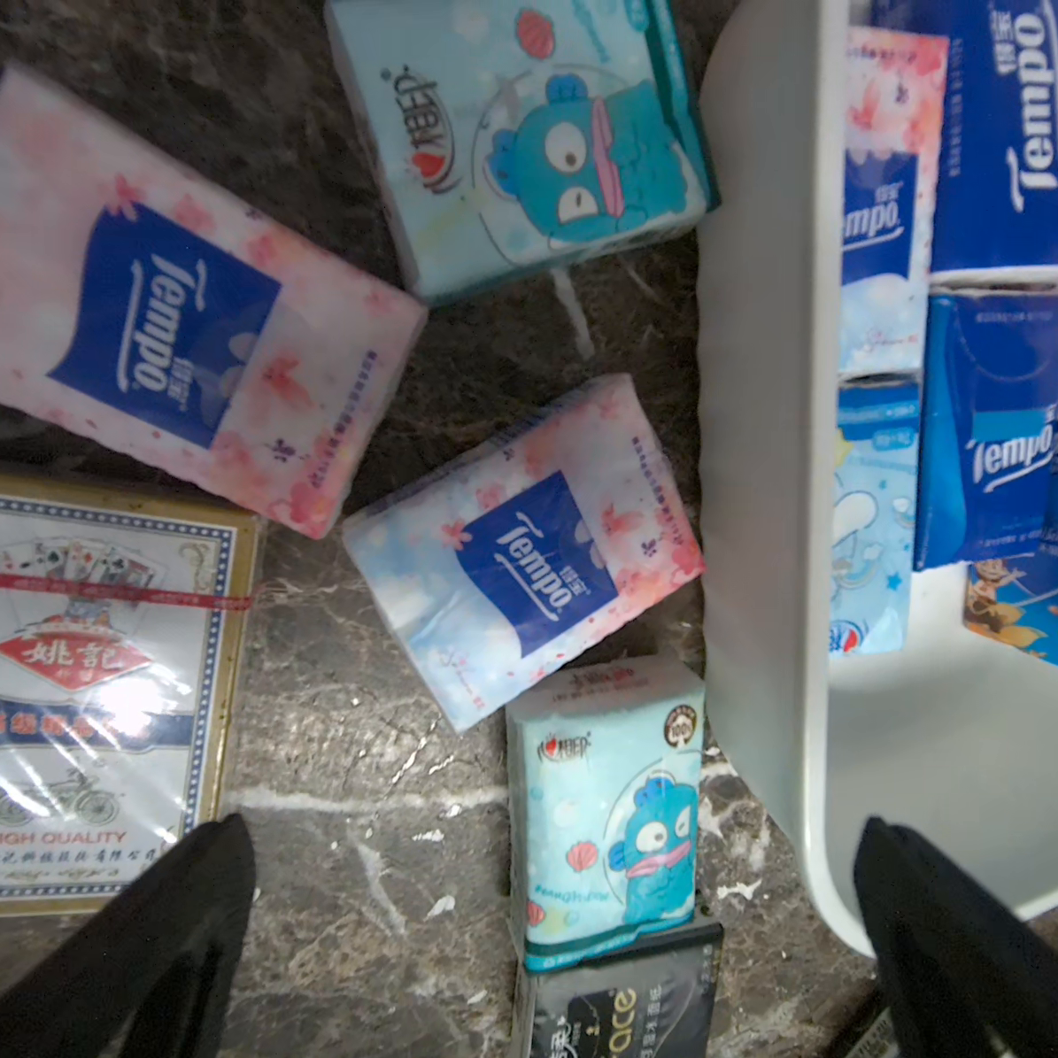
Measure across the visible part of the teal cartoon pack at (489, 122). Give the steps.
Real size ≈ 7.0 cm
Edge pixels: (371, 154), (685, 71)
Size in pixels = √((685 − 371)² + (154 − 71)²) = 325 px
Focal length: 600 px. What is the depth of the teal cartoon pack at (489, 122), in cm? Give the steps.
Distance from the camera = focal length × real size / size in pixels = 600 × 7.0 / 325 = 12.9 cm
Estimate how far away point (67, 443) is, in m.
0.130
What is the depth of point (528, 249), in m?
0.125
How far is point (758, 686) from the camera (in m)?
0.145
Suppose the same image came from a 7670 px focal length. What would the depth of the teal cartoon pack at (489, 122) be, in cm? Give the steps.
Distance from the camera = focal length × real size / size in pixels = 7670 × 7.0 / 325 = 165.2 cm
